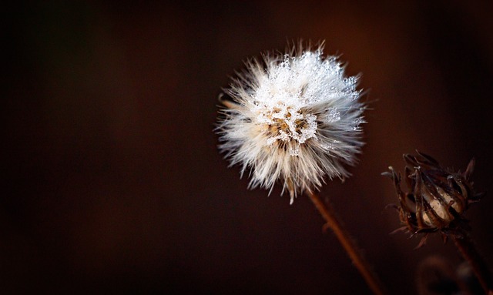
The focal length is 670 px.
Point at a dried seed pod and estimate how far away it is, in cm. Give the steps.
Location: (434, 196)
Opposite edges: (390, 166), (468, 229)
Span in pixels = √((468 − 390)² + (229 − 166)²) = 100 px
Actual span ≈ 1.5 cm
Distance from the camera = focal length × actual span / span in pixels = 670 × 1.5 / 100 = 10.1 cm
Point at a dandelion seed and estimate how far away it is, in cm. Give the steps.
Location: (292, 121)
Opposite edges: (232, 164), (357, 76)
Span in pixels = √((357 − 232)² + (164 − 76)²) = 153 px
Actual span ≈ 2.5 cm
Distance from the camera = focal length × actual span / span in pixels = 670 × 2.5 / 153 = 10.9 cm
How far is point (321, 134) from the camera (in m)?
0.110
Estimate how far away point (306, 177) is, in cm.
11.1
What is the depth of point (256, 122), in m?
0.111
